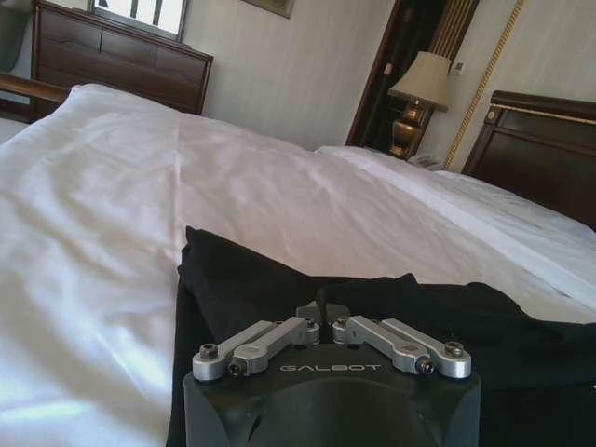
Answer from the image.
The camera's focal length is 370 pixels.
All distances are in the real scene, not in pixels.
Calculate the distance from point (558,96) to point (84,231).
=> 2.32 meters
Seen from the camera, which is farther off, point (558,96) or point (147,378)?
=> Point (558,96)
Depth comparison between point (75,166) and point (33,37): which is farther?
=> Point (33,37)
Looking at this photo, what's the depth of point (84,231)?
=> 0.42 meters
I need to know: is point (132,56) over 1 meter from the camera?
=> Yes
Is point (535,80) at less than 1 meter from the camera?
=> No
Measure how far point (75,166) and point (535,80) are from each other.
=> 2.34 meters
